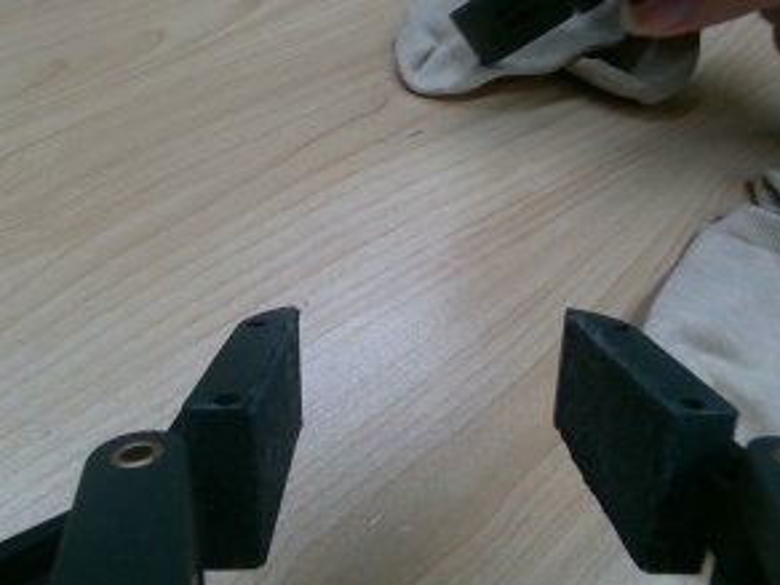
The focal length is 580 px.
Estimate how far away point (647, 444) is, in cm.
7.5
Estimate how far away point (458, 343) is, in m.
0.171
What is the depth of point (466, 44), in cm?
23.7
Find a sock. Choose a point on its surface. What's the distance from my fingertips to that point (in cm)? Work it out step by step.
Where the fingertips would meet: pixel (423, 359), depth ≈ 11.4 cm
Sock: pixel (639, 68), depth ≈ 23.5 cm
Ahead = object depth − fingertip depth = 23.5 − 11.4 = 12.1 cm
Right of the fingertips ≈ 9.9 cm
Down from the fingertips ≈ -11.1 cm
Total distance = √(ahead² + right² + down²) = √(12.1² + 9.9² + (-11.1)²) = 19.2 cm
